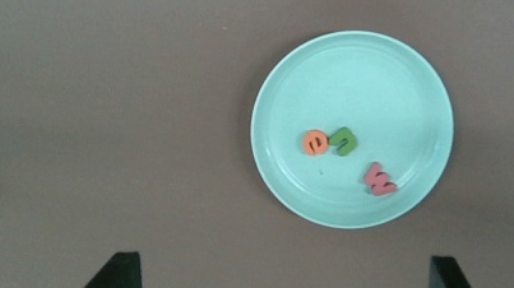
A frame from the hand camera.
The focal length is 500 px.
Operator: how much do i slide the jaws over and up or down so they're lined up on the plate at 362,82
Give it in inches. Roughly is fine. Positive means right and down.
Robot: (2, -1)
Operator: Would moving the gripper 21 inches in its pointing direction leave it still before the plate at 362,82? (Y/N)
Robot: N
